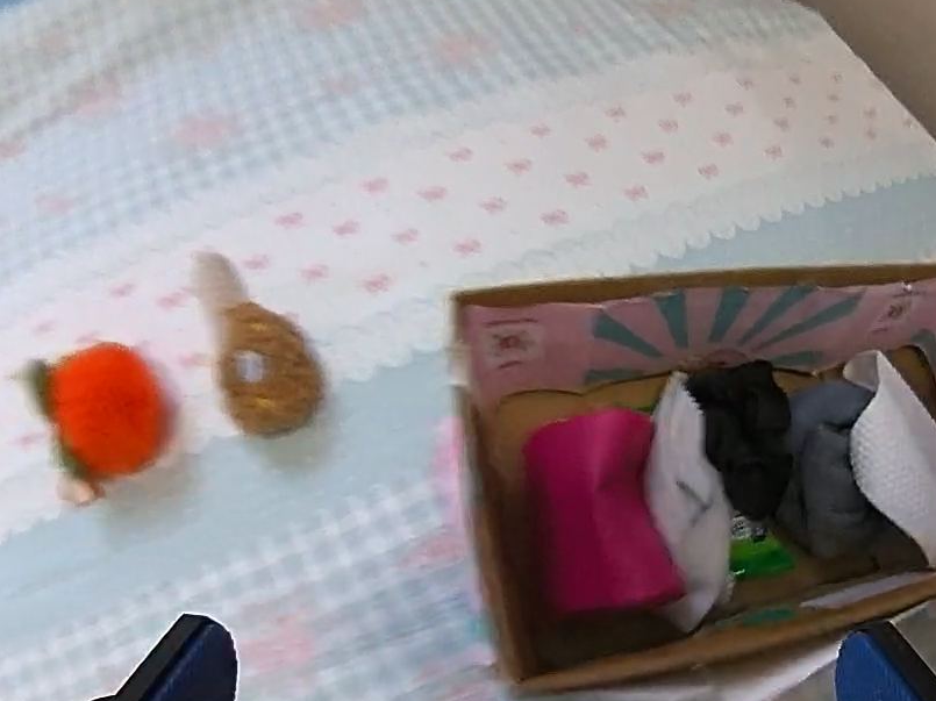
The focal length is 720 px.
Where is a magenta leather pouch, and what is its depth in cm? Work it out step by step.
Pixel: (599, 556)
Edge pixels: (579, 415), (616, 610)
Apparent span = sqrt((616 - 579)^2 + (610 - 415)^2) = 198 px
Actual span: about 8.8 cm
Depth = focal length * actual span / apparent span = 720 * 8.8 / 198 = 32.0 cm
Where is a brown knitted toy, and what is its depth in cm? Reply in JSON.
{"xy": [270, 378], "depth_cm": 35.5}
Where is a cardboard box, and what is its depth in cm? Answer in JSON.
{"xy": [541, 351], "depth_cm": 35.4}
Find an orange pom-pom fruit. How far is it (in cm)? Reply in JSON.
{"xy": [102, 399], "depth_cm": 33.0}
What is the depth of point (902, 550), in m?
0.348
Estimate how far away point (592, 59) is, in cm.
50.3
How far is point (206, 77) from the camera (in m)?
0.460
